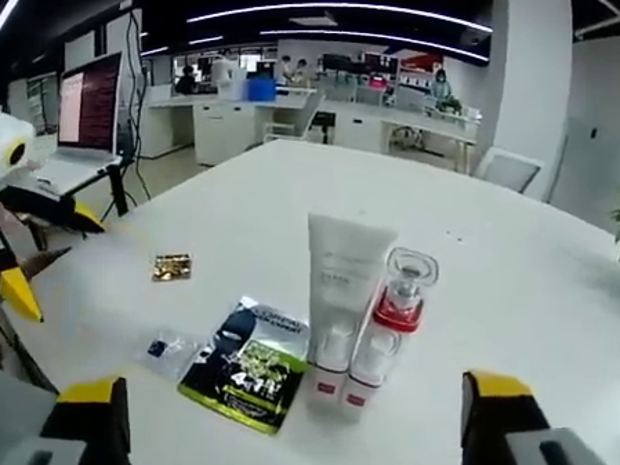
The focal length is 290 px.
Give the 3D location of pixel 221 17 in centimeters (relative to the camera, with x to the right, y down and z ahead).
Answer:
(-160.0, -416.5, 424.6)

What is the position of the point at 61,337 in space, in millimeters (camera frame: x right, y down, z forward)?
(-340, 139, 270)

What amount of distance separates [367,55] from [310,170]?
4755 mm

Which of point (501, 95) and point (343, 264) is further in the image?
point (501, 95)

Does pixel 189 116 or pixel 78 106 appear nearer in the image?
pixel 78 106

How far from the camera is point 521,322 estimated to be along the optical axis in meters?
0.360

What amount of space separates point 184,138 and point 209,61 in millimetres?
2232

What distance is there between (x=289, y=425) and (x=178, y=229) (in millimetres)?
428

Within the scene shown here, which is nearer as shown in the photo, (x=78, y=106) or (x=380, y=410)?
(x=380, y=410)

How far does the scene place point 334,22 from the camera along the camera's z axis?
4.567 metres

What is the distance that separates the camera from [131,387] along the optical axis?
241mm

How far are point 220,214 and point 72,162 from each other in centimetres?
41.1

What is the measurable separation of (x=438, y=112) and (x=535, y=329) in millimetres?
4540

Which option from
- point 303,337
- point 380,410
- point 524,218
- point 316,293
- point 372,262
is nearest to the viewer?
point 372,262

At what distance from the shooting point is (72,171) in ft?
1.518

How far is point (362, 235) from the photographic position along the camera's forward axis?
195 mm

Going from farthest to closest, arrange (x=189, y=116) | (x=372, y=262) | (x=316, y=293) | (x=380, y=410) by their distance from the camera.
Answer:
(x=189, y=116)
(x=380, y=410)
(x=316, y=293)
(x=372, y=262)

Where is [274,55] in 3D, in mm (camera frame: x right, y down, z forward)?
(-699, -3737, 5279)

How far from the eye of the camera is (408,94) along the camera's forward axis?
14.208ft

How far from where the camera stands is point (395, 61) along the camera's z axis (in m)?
4.324

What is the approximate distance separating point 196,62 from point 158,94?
224.8 cm

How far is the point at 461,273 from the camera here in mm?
463

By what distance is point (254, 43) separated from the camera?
5.150m
